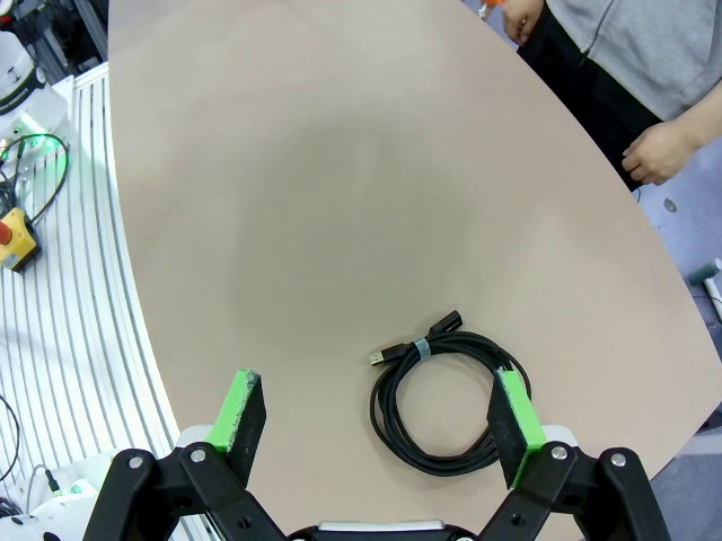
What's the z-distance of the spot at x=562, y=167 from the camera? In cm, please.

46.1 centimetres.

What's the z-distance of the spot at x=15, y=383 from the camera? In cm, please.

47.8 centimetres.

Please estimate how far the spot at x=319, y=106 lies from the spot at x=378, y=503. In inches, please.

17.6 inches.

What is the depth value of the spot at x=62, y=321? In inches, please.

20.4 inches.

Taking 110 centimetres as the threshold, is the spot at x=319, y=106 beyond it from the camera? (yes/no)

No.

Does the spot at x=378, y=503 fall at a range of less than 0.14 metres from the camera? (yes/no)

No.

